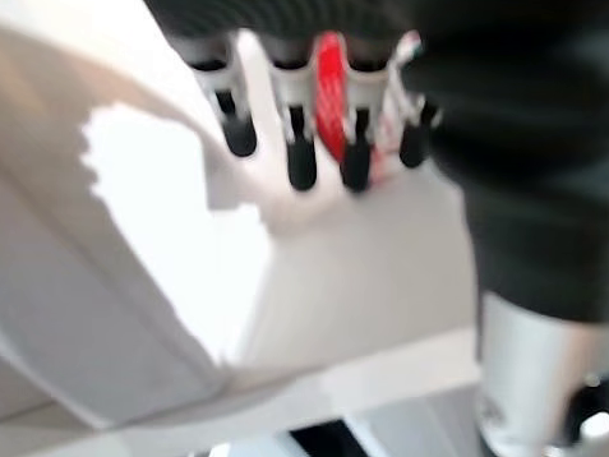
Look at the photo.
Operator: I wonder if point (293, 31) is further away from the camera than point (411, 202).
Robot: no
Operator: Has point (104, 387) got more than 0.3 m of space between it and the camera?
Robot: no
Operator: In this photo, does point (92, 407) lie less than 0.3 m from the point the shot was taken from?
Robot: yes
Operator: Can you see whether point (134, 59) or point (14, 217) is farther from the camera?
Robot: The farther one is point (134, 59).
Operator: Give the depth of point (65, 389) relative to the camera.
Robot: It's roughly 0.135 m from the lens.
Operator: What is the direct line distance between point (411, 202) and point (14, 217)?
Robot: Around 0.133 m.
